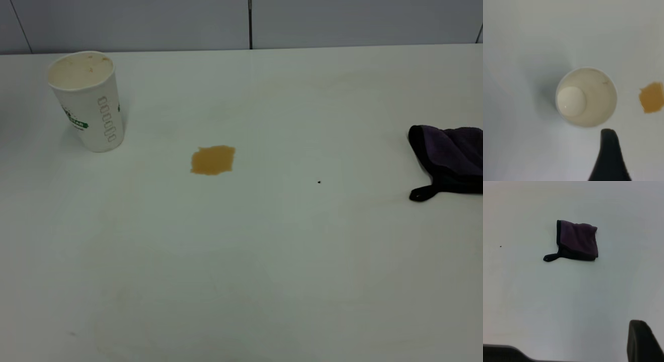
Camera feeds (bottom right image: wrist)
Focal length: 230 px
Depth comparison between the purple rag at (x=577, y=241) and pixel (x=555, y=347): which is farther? The purple rag at (x=577, y=241).
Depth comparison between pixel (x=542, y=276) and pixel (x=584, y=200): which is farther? Pixel (x=584, y=200).
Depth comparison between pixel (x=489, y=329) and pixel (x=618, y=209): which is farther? Pixel (x=618, y=209).
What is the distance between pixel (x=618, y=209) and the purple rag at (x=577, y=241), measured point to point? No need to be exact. Approx. 193 mm.
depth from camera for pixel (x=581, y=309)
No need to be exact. Approx. 506 mm.
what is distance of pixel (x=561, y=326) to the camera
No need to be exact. Approx. 481 mm.
